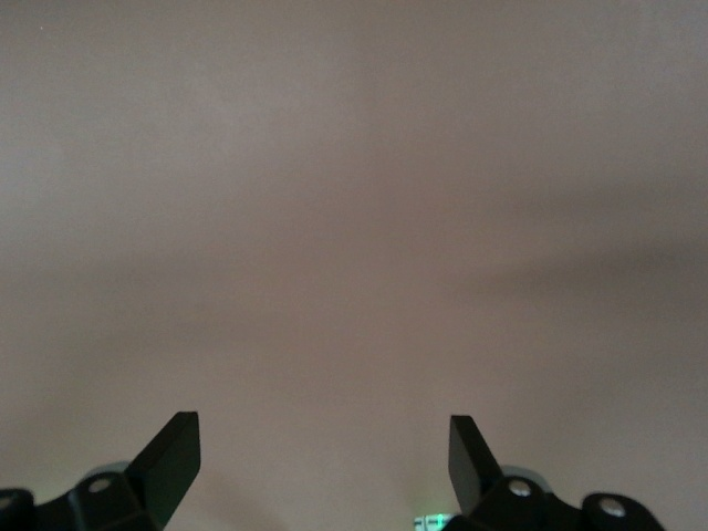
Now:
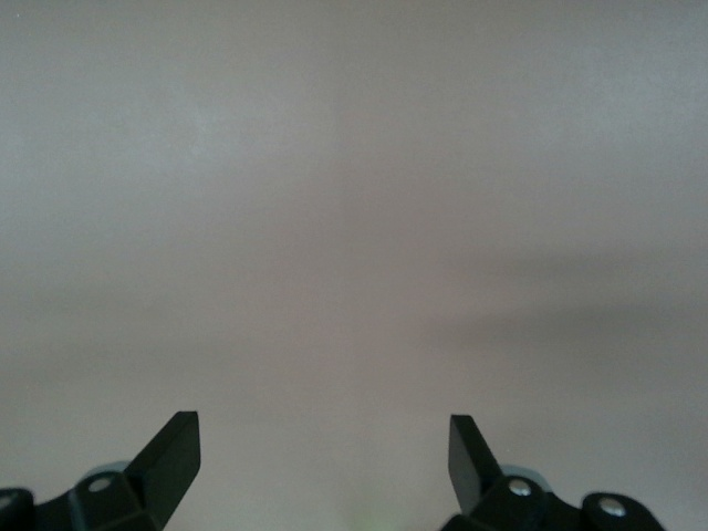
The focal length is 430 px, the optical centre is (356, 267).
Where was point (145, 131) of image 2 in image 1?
[174, 131]
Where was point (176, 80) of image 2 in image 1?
[199, 76]
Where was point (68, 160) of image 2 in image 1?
[104, 167]
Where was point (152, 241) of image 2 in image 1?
[192, 240]
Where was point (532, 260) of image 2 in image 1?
[583, 233]
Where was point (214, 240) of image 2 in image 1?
[251, 235]
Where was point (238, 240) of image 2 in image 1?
[275, 233]
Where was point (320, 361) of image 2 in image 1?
[365, 347]
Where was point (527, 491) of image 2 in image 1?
on the gripper
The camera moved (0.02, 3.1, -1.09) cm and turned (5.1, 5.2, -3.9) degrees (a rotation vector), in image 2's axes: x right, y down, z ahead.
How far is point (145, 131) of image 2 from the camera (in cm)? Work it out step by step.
In image 1: (174, 131)
Lens distortion: small
Corrected for the turn = (174, 131) rotated by (-5.1, -5.2, 3.9) degrees = (140, 154)
Disparity in y = 154 - 131 = 23 px
Pixels from centre = 154 - 267 = -113 px
Depth = (focal length * move down - pixels from centre * move ahead) / disparity = (430 * 3.1 - (-113) * (-1.09)) / 23 = (1333 - 123.17) / 23 = 1209.83 / 23 = 52.6 cm
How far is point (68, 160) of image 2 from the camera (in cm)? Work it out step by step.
In image 1: (104, 167)
Lens distortion: small
Corrected for the turn = (104, 167) rotated by (-5.1, -5.2, 3.9) degrees = (61, 183)
Disparity in y = 183 - 160 = 23 px
Pixels from centre = 183 - 267 = -84 px
Depth = (focal length * move down - pixels from centre * move ahead) / disparity = (430 * 3.1 - (-84) * (-1.09)) / 23 = (1333 - 91.56) / 23 = 1241.44 / 23 = 54.0 cm
